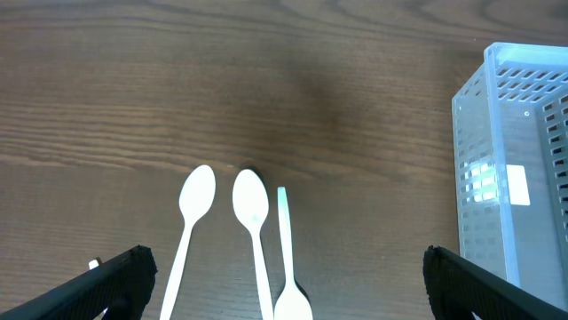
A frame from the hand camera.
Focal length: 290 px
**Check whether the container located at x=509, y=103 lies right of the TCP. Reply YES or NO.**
YES.

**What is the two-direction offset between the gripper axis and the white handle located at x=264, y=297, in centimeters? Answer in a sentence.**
To center the white handle located at x=264, y=297 on the tool axis, the gripper moves 2.1cm left and 18.2cm down.

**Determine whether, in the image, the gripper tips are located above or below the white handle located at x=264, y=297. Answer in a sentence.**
In the image, the gripper tips are above the white handle located at x=264, y=297.

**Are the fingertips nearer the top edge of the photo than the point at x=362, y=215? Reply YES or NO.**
NO.

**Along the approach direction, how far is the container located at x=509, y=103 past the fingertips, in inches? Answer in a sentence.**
Measured along the approach axis, the fingertips are short of the container located at x=509, y=103 by 10.7in.

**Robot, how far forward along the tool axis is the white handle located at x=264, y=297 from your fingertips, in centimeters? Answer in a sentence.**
Along where the gripper points, the separation between its tips and the white handle located at x=264, y=297 is 13.1cm.

